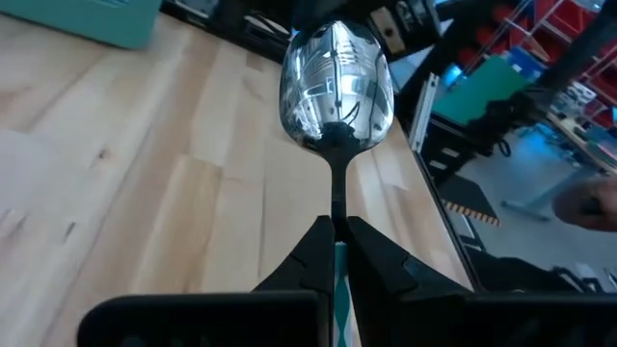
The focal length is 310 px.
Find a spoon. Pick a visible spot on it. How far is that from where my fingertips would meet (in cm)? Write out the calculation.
Where the fingertips would meet: at (340, 231), depth ≈ 11.0 cm
Spoon: at (335, 92), depth ≈ 11.7 cm
Ahead = object depth − fingertip depth = 11.7 − 11.0 = 0.7 cm
Right of the fingertips ≈ -0.1 cm
Down from the fingertips ≈ -5.1 cm
Straight-line distance = √(ahead² + right² + down²) = √(0.7² + (-0.1)² + (-5.1)²) = 5.1 cm
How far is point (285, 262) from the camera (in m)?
0.07
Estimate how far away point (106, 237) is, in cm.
22.0
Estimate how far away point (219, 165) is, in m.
0.32
